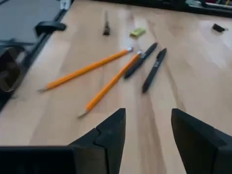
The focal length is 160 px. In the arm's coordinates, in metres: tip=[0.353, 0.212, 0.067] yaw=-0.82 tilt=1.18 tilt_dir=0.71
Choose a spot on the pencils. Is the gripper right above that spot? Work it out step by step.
Pencils: pixel (106, 88)
Spot straight below the gripper: (135, 160)
Gap right in the image ≈ -0.042 m
Gap up in the image ≈ 0.097 m
Image right, in the arm's axes = (cos(yaw), sin(yaw)) = (cos(-0.82), sin(-0.82)) = (0.682, -0.731)
Image up, in the arm's axes = (-sin(yaw), cos(yaw)) = (0.731, 0.682)
Move = gap right * image right + gap up * image up = -0.042 * (0.682, -0.731) + 0.097 * (0.731, 0.682) = (0.042, 0.097) m
New position = tip + move = (0.353, 0.212) + (0.042, 0.097) = (0.395, 0.309) m
Distance to move = sqrt(0.042^2 + 0.097^2) = 0.106 m
Lined up (within 0.02 m)? 0.106 >= 0.02, so no
